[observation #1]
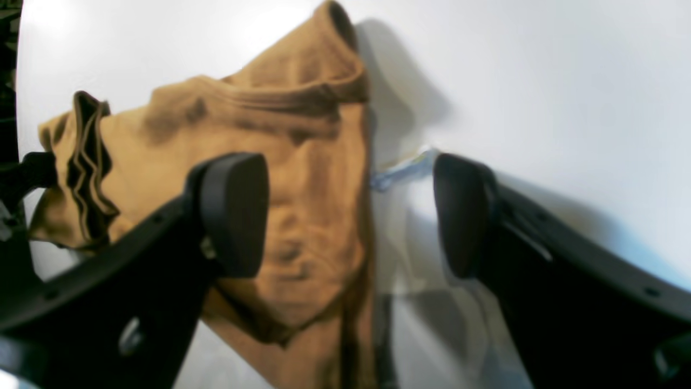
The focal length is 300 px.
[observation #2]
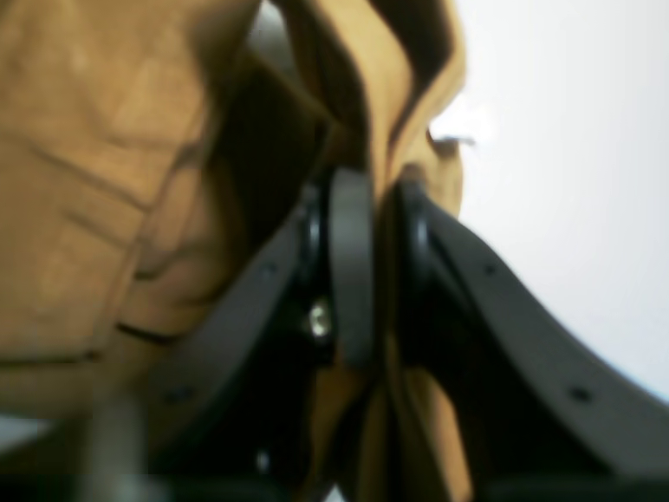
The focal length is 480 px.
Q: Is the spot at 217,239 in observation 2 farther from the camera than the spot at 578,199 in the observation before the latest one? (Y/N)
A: Y
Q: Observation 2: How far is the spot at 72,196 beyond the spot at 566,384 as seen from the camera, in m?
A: about 0.085 metres
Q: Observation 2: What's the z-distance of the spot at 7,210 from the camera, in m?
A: about 0.137 metres
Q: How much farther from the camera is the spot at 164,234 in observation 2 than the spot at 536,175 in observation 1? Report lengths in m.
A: 0.041 metres
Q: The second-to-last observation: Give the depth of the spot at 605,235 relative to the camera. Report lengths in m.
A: about 0.111 metres
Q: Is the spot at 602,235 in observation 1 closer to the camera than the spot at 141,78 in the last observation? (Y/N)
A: Y
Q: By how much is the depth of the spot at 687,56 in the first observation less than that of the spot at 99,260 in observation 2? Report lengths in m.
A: 0.058 metres
